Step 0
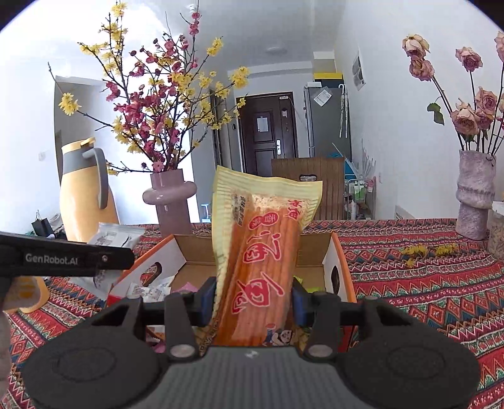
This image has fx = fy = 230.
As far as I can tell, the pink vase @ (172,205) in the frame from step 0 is 57 centimetres from the camera.
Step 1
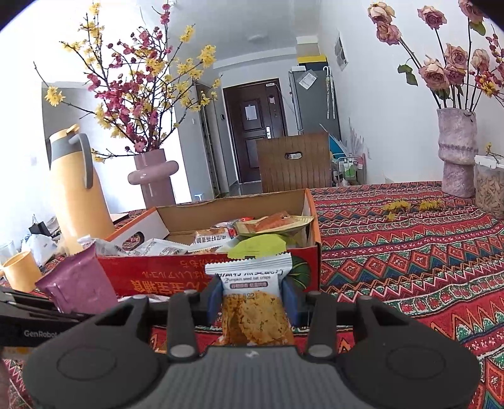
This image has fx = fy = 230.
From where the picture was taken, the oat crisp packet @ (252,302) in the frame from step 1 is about 12 centimetres away.
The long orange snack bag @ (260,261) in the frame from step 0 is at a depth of 13 centimetres.
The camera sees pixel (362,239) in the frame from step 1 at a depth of 35 centimetres.
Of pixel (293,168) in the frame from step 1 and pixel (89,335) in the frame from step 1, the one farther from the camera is pixel (293,168) in the frame from step 1.
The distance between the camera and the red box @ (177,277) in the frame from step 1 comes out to 25 centimetres.
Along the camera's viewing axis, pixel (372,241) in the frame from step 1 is 34 centimetres out.
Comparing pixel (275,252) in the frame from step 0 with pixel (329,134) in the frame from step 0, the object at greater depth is pixel (329,134) in the frame from step 0.
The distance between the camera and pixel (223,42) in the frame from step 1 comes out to 300 centimetres.
